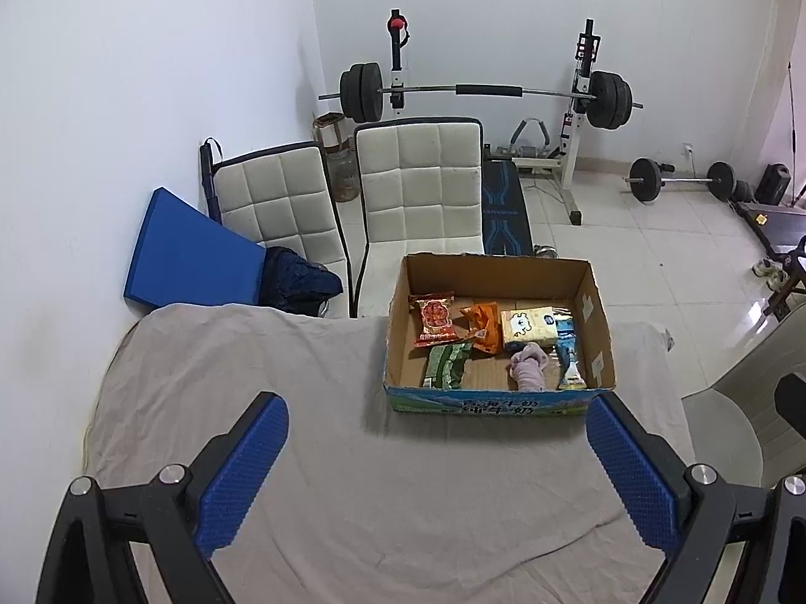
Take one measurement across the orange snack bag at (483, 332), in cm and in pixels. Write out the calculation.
Real size ≈ 8.9 cm
Opposite edges: (479, 304), (487, 353)
Size in the image = √((487 − 479)² + (353 − 304)²) = 50 px
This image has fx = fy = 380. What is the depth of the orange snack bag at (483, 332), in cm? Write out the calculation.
Distance = focal length × real size / size in the image = 380 × 8.9 / 50 = 67.6 cm
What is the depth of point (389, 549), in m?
0.442
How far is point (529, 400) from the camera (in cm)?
51.8
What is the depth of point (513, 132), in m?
2.192
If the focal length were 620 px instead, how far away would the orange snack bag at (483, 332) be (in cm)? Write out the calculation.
Distance = focal length × real size / size in the image = 620 × 8.9 / 50 = 110.4 cm
